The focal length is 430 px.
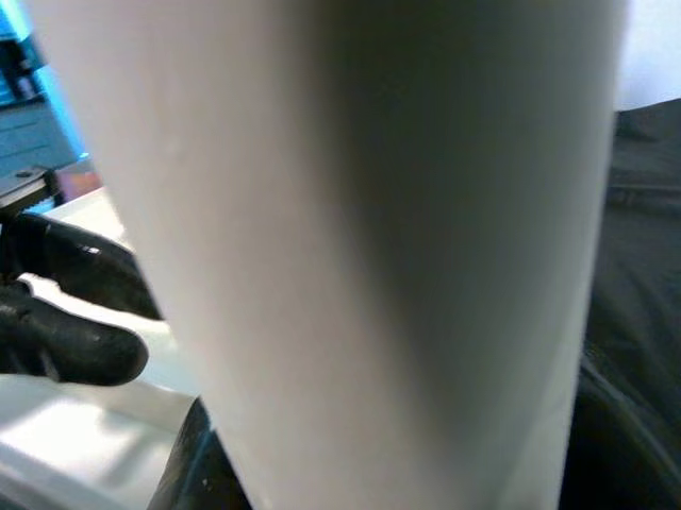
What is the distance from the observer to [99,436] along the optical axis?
22.9 centimetres

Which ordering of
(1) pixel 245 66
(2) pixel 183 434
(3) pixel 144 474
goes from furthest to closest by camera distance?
(3) pixel 144 474
(2) pixel 183 434
(1) pixel 245 66

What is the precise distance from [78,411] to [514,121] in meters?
0.27

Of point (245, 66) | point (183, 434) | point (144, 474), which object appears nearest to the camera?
point (245, 66)

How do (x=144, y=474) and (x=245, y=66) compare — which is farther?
(x=144, y=474)

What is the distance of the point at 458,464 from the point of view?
0.06m

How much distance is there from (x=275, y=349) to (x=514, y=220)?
36 mm

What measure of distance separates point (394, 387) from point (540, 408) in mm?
25

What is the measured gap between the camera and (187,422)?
2.85 inches

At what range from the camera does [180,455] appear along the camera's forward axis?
0.07 meters

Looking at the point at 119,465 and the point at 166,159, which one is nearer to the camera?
the point at 166,159

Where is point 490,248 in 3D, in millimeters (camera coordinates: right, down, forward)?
(19, 0, 56)

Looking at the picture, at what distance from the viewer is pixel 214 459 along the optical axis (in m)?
0.07

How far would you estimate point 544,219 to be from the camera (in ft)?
0.21

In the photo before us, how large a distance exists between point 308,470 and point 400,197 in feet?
0.14

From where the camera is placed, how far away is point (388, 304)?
0.05m

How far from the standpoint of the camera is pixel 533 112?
0.188 feet

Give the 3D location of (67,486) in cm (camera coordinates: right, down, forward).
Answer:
(-13.0, 11.3, 20.5)

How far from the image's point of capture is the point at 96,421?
23.6 cm

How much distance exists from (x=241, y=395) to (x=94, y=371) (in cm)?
8.5

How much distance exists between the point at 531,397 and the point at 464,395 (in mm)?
12

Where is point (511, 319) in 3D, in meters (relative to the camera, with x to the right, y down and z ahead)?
(0.024, 0.010, 0.060)
